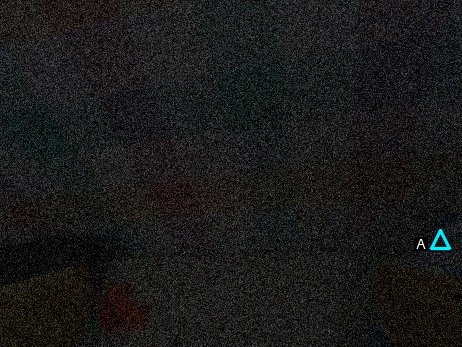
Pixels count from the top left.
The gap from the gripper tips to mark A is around 16.5cm.
